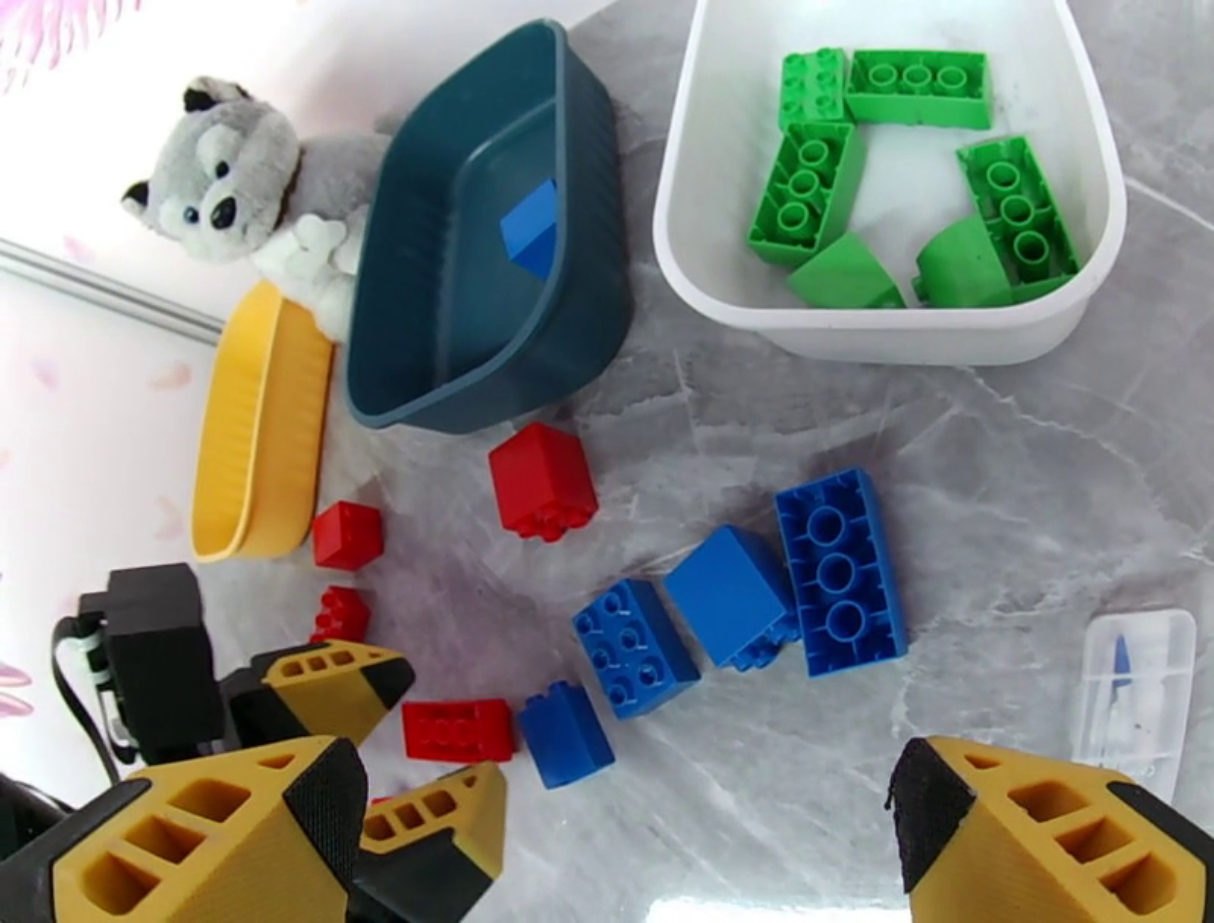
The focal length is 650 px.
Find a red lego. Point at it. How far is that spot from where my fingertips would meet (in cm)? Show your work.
Where the fingertips would meet: pixel (637, 784), depth ≈ 9.0 cm
Red lego: pixel (540, 472), depth ≈ 27.0 cm
Ahead = object depth − fingertip depth = 27.0 − 9.0 = 18.0 cm
Right of the fingertips ≈ -3.7 cm
Down from the fingertips ≈ -4.6 cm
Straight-line distance = √(ahead² + right² + down²) = √(18.0² + (-3.7)² + (-4.6)²) = 18.9 cm
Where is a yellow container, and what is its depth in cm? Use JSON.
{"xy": [263, 424], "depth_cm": 40.6}
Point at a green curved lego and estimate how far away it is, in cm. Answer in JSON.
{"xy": [844, 277], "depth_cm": 20.4}
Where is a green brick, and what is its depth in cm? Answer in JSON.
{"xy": [903, 88], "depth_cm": 21.6}
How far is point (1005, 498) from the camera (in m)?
0.188
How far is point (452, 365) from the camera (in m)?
0.369
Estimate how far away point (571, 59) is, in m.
0.289
